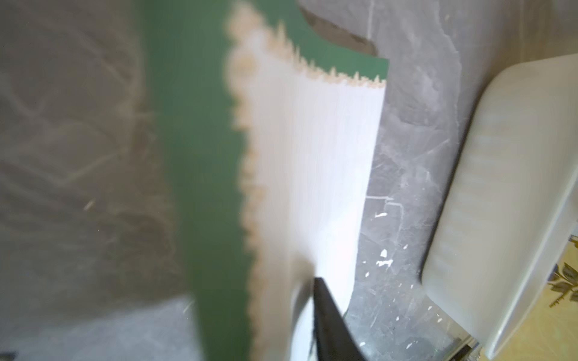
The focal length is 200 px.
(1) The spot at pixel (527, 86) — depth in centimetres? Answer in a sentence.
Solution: The scene depth at the spot at pixel (527, 86) is 14.3 centimetres.
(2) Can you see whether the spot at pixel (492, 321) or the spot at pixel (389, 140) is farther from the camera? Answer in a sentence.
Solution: Of the spot at pixel (492, 321) and the spot at pixel (389, 140), the one farther from the camera is the spot at pixel (492, 321).
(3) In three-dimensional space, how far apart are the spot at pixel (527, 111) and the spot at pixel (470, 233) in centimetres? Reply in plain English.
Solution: Straight-line distance, the spot at pixel (527, 111) to the spot at pixel (470, 233): 9.3 centimetres.
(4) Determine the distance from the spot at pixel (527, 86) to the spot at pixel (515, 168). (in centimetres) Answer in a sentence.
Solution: The segment joining the spot at pixel (527, 86) and the spot at pixel (515, 168) has a length of 5.5 centimetres.
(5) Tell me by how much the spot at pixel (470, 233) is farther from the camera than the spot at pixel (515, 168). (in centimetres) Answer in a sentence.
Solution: The extra depth of the spot at pixel (470, 233) over the spot at pixel (515, 168) is 2.4 centimetres.
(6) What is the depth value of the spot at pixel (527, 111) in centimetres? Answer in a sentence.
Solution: The distance from the camera to the spot at pixel (527, 111) comes out to 14.0 centimetres.
